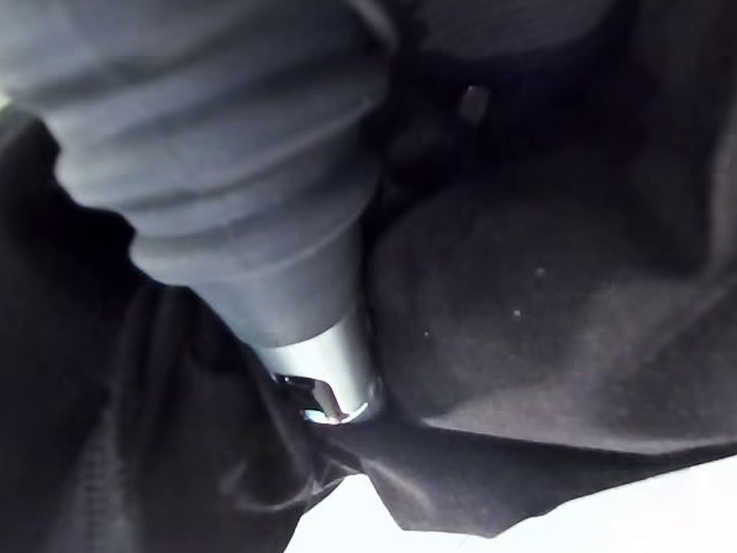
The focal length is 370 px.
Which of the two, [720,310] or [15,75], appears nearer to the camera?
[15,75]

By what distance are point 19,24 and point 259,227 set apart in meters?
0.031

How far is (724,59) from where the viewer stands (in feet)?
0.243

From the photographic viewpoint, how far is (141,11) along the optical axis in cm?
3.8

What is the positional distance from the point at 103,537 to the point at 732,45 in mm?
149

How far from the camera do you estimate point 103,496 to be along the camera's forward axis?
0.213 ft

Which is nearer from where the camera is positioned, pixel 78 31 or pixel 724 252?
pixel 78 31

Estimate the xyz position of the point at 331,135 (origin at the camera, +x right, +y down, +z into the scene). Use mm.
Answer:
(-5, -19, 52)

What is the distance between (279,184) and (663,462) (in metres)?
0.084

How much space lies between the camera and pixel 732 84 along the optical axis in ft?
0.239

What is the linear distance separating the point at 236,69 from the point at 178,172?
15 mm

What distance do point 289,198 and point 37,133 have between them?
0.169ft

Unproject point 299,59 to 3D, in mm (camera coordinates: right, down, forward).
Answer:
(-8, -26, 46)

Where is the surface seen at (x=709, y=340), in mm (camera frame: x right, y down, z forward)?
(69, 13, 75)

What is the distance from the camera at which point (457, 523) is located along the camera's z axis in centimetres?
8.3

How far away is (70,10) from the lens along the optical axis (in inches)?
1.42

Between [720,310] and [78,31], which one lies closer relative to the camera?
[78,31]

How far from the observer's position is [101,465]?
66 mm

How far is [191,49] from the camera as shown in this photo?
41mm

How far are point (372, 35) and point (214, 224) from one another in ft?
0.109

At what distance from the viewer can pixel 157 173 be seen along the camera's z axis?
48mm
